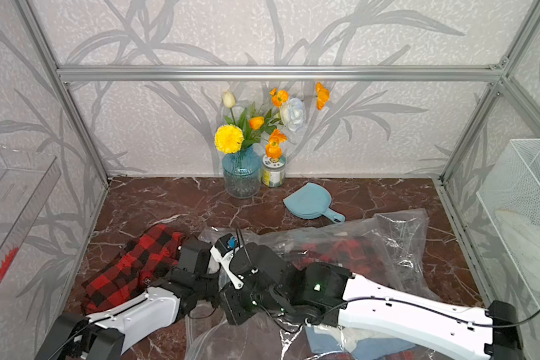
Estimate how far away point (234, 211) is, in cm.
114.6
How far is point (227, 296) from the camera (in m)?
0.60
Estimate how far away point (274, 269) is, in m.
0.52
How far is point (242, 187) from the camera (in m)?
1.14
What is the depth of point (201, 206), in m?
1.16
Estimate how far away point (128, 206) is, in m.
1.16
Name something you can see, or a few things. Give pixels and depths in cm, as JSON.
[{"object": "small white lidded jar", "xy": [273, 176], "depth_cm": 117.7}, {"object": "blue glass flower vase", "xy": [243, 180], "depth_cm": 111.4}]
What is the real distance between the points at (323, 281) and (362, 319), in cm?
7.0
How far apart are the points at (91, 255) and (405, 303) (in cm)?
88.8
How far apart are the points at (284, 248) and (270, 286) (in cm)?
50.2
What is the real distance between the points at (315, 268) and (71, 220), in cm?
86.0
